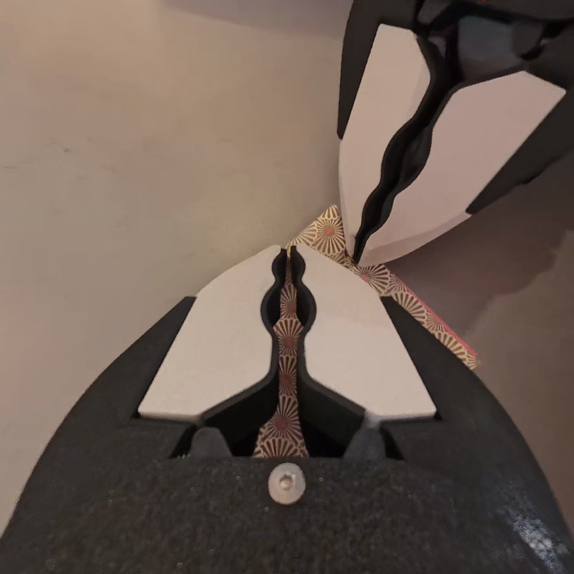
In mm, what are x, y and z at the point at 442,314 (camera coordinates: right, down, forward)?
(78, 13, 151)

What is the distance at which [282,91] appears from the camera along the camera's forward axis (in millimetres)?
181

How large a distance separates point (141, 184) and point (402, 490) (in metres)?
0.188

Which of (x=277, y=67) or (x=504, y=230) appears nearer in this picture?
(x=504, y=230)

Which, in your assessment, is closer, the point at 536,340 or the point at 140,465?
the point at 140,465

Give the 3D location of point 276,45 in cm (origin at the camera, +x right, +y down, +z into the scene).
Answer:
(-0.6, -15.5, 18.8)

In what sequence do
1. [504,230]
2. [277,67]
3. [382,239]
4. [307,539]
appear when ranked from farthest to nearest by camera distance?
[277,67], [504,230], [382,239], [307,539]

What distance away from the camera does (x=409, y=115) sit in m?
0.106

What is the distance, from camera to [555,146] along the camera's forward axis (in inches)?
3.27

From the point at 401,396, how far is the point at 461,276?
0.111 metres

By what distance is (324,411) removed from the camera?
0.232ft

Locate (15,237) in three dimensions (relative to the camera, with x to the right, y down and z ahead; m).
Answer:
(-0.154, -0.029, 0.176)

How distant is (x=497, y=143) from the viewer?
0.091 metres

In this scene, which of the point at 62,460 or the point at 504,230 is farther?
the point at 504,230

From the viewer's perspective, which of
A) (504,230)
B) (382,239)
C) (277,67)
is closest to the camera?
(382,239)

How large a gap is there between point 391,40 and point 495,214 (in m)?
0.105

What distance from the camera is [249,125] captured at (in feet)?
0.587

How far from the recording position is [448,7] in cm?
8.8

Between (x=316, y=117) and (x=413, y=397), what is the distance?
0.167 metres

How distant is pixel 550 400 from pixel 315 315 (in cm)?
13.0

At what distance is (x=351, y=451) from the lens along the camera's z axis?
5.8cm

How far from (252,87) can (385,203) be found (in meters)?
0.117

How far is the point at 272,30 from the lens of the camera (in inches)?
7.49
